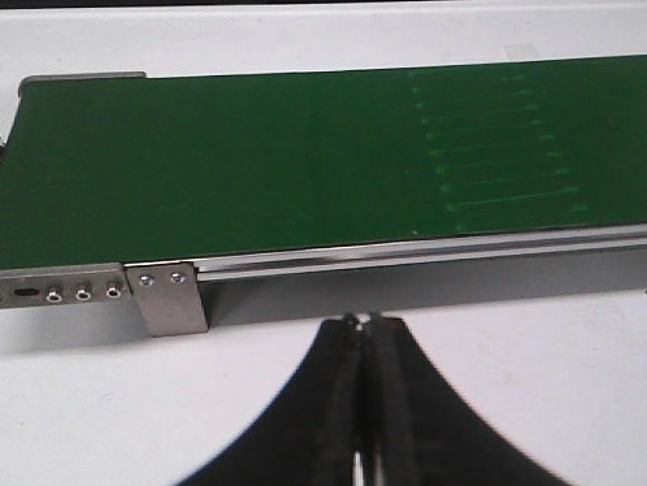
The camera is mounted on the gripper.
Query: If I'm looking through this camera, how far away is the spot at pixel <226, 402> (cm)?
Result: Around 36.5 centimeters
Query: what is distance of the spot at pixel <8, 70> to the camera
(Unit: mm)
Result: Around 536 millimeters
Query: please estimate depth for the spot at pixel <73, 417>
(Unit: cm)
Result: Around 35.9 centimeters
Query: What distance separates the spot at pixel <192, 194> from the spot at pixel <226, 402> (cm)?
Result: Around 11.7 centimeters
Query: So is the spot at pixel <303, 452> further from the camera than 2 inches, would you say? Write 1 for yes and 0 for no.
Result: 1
